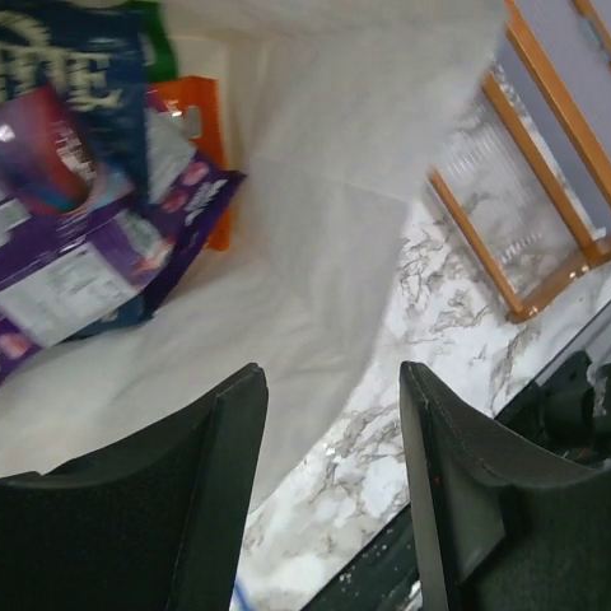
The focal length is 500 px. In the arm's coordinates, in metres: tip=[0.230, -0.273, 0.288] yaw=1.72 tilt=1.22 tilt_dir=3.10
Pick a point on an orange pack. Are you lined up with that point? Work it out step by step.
Orange pack: pixel (191, 96)
Spot straight below the gripper: (183, 429)
Offset right in the picture ≈ -0.031 m
Offset up in the picture ≈ 0.218 m
Picture right, in the arm's axes = (cos(yaw), sin(yaw)) = (cos(1.72), sin(1.72)) = (-0.149, 0.989)
Picture up, in the arm's axes = (-sin(yaw), cos(yaw)) = (-0.989, -0.149)
Move = offset right × picture right + offset up × picture up = -0.031 × (-0.149, 0.989) + 0.218 × (-0.989, -0.149) = (-0.211, -0.063) m
Target = tip + move = (0.230, -0.273) + (-0.211, -0.063) = (0.019, -0.336) m
Length of the move = √((-0.211)² + (-0.063)²) = 0.220 m
Lined up (within 0.02 m)? 0.220 ≥ 0.02, so no
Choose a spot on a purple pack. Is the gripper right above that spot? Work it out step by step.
Purple pack: pixel (47, 247)
Spot straight below the gripper: (183, 429)
Offset right in the picture ≈ -0.098 m
Offset up in the picture ≈ 0.090 m
Picture right, in the arm's axes = (cos(yaw), sin(yaw)) = (cos(1.72), sin(1.72)) = (-0.149, 0.989)
Picture up, in the arm's axes = (-sin(yaw), cos(yaw)) = (-0.989, -0.149)
Move = offset right × picture right + offset up × picture up = -0.098 × (-0.149, 0.989) + 0.090 × (-0.989, -0.149) = (-0.074, -0.110) m
Target = tip + move = (0.230, -0.273) + (-0.074, -0.110) = (0.156, -0.383) m
Length of the move = √((-0.074)² + (-0.110)²) = 0.133 m
Lined up (within 0.02 m)? 0.133 ≥ 0.02, so no
